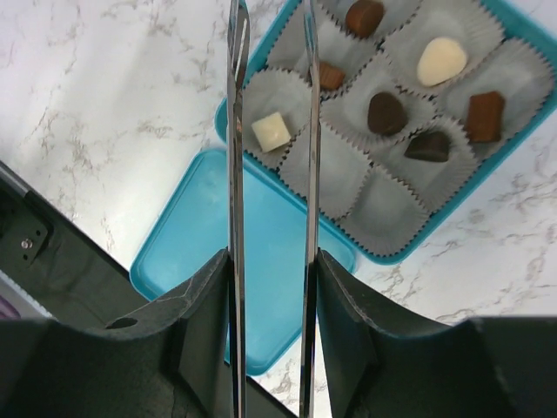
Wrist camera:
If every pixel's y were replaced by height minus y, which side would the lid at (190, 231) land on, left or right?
left
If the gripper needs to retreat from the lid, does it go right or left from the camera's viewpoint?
right
